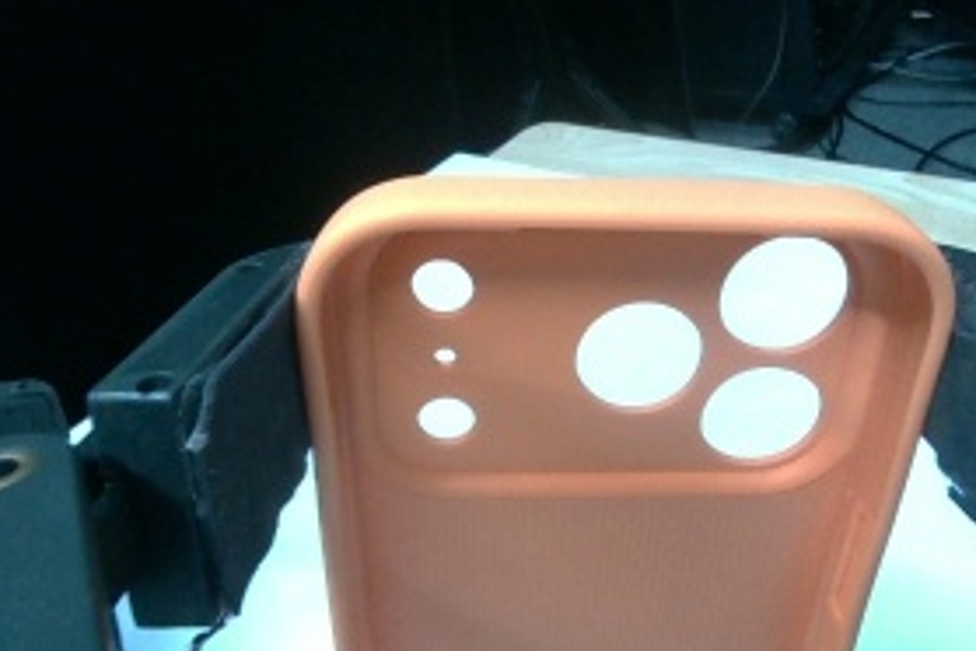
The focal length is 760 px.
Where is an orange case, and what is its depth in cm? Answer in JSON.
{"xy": [561, 537], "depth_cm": 10.0}
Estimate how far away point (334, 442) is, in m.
0.088
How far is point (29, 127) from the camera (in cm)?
86.6
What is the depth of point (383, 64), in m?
1.349
